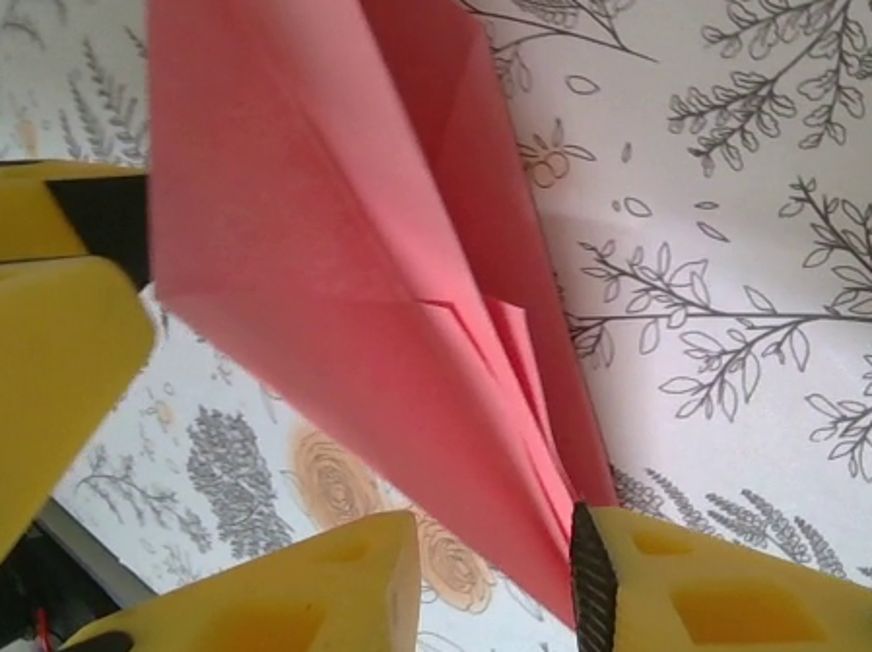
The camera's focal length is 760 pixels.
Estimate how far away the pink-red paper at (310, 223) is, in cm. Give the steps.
True span ≈ 7.0 cm
Endpoints: (155, 268), (519, 164)
Span in pixels = √((519 - 155)² + (268 - 164)²) = 379 px
Distance from the camera = focal length · true span / span in pixels = 760 · 7.0 / 379 = 14.0 cm
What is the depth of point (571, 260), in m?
0.14
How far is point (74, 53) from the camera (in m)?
0.25
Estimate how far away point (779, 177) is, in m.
0.12
